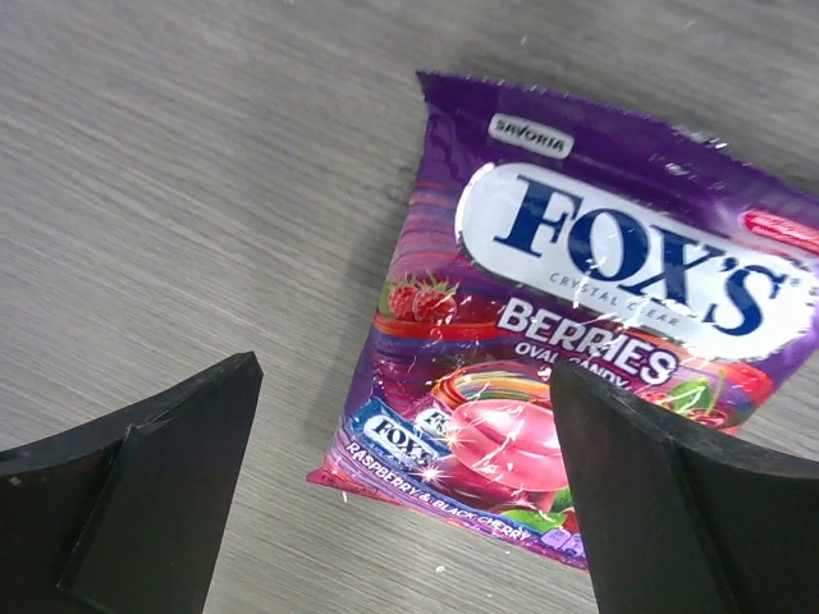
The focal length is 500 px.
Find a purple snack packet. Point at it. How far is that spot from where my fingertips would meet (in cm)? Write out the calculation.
Where the fingertips would meet: at (402, 366), depth ≈ 14.9 cm
Purple snack packet: at (584, 233), depth ≈ 13.6 cm
Forward = object depth − fingertip depth = 13.6 − 14.9 = -1.3 cm
Right of the fingertips ≈ 5.0 cm
Down from the fingertips ≈ -3.8 cm
Straight-line distance = √(forward² + right² + down²) = √((-1.3)² + 5.0² + (-3.8)²) = 6.4 cm
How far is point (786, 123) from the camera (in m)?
0.14
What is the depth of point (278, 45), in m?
0.15
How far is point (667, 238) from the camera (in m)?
0.13
